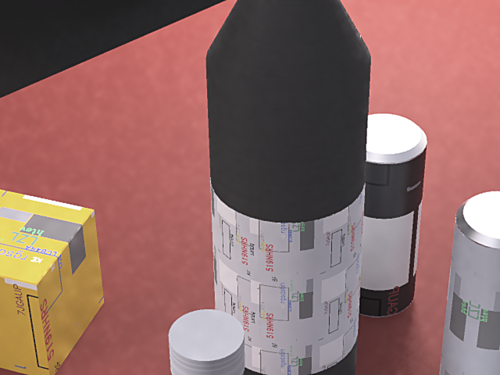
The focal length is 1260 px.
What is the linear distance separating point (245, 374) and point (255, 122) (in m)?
0.184

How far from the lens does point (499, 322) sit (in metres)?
0.731

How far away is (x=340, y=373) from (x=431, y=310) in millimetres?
116

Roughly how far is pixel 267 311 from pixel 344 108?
0.138 meters

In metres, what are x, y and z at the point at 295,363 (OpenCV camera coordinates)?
(0.027, 0.104, 0.742)

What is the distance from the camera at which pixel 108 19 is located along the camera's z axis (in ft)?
8.229

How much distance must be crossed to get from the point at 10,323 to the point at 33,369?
3.8cm

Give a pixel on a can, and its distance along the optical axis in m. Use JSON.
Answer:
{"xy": [391, 214], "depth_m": 0.792}

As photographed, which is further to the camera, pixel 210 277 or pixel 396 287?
pixel 210 277

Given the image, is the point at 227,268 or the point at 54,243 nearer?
the point at 227,268

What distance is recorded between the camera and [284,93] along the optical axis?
0.634 metres

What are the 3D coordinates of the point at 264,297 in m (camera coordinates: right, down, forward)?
(0.008, 0.062, 0.714)

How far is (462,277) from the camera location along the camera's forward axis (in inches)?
28.60

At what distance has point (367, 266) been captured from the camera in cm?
81.8

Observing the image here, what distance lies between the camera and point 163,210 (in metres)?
0.949

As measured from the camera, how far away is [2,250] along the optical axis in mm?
783

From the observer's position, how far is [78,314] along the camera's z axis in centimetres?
82.5

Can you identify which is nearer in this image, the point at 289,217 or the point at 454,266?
the point at 289,217
